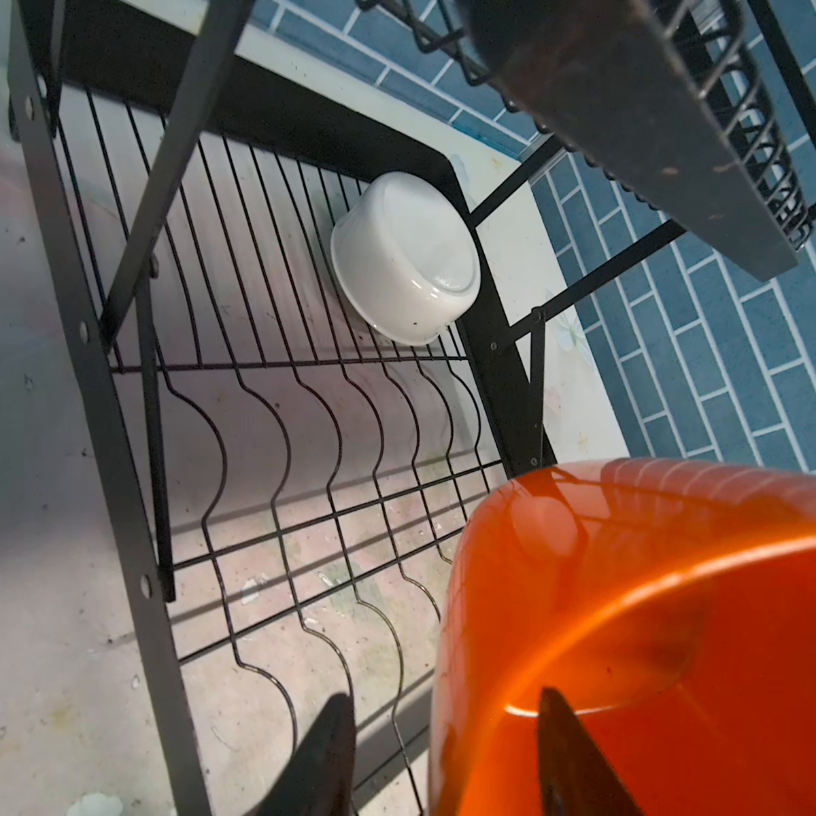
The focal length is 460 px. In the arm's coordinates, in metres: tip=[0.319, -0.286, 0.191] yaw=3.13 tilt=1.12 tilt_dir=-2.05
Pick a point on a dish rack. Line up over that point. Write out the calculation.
Dish rack: at (302, 451)
Where the gripper would land: (181, 688)
Error right in the picture ≈ 0.038 m
Error up in the picture ≈ 0.119 m
Picture right, in the arm's axes = (cos(yaw), sin(yaw)) = (cos(3.13), sin(3.13)) = (-1.000, 0.012)
Picture up, in the arm's axes = (-sin(yaw), cos(yaw)) = (-0.012, -1.000)
Move = error right × picture right + error up × picture up = 0.038 × (-1.000, 0.012) + 0.119 × (-0.012, -1.000) = (-0.039, -0.119) m
Target = tip + move = (0.319, -0.286) + (-0.039, -0.119) = (0.280, -0.405) m
Length of the move = √((-0.039)² + (-0.119)²) = 0.125 m
Already lined up (within 0.02 m)? 0.125 ≥ 0.02, so no
